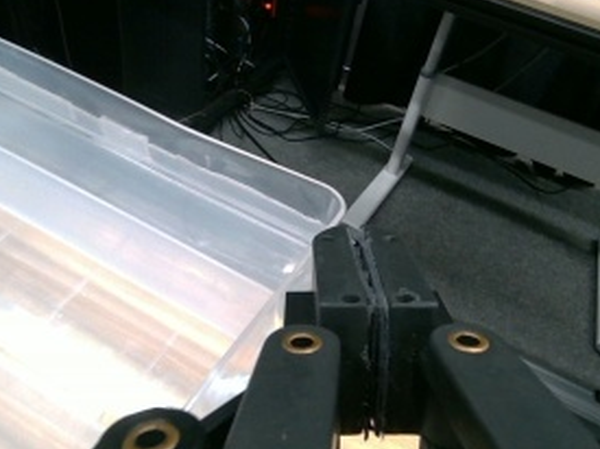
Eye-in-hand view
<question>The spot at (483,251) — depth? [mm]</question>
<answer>Approximately 1433 mm.</answer>
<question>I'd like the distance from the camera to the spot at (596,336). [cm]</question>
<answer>Around 122.8 cm.</answer>
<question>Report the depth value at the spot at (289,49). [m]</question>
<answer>I'd say 1.815 m.</answer>
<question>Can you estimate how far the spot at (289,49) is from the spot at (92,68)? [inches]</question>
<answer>Around 28.7 in, point to point.</answer>
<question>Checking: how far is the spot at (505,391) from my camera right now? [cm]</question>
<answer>That's 6.0 cm.</answer>
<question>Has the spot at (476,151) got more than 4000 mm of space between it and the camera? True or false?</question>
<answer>false</answer>
